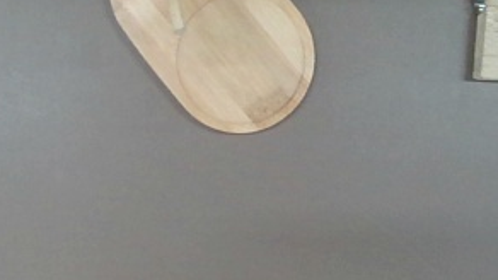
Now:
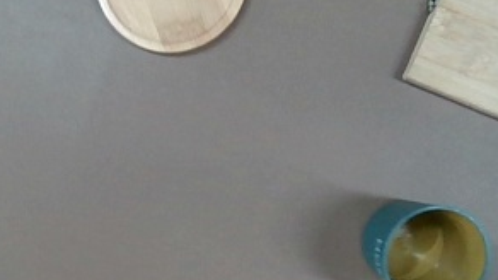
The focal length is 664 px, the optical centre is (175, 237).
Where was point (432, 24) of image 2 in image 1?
[487, 24]
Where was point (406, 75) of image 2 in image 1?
[477, 75]
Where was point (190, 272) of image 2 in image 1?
out of view
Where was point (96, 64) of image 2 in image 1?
[196, 162]
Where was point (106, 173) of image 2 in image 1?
[239, 256]
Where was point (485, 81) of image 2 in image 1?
out of view
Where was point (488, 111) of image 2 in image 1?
out of view
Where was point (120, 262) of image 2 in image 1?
out of view
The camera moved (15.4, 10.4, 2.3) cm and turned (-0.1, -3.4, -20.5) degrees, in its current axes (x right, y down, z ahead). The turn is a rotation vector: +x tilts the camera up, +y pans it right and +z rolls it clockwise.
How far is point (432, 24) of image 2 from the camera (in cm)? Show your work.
In image 1: (487, 24)
Lens distortion: small
Corrected for the turn = (487, 24) rotated by (0.1, 3.4, 20.5) degrees = (594, 150)
Disparity in x = 594 - 432 = 162 px
Pixels from centre = 594 - 175 = 419 px
Depth = (focal length × move right - pixels from centre × move ahead) / disparity = (664 × 15.4 - 419 × 2.3) / 162 = (10225.6 - 963.7) / 162 = 9261.9 / 162 = 57.2 cm
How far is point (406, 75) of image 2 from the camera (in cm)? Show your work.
In image 1: (477, 75)
Lens distortion: small
Corrected for the turn = (477, 75) rotated by (0.1, 3.4, 20.5) degrees = (565, 196)
Disparity in x = 565 - 406 = 159 px
Pixels from centre = 565 - 175 = 390 px
Depth = (focal length × move right - pixels from centre × move ahead) / disparity = (664 × 15.4 - 390 × 2.3) / 159 = (10225.6 - 897) / 159 = 9328.6 / 159 = 58.7 cm
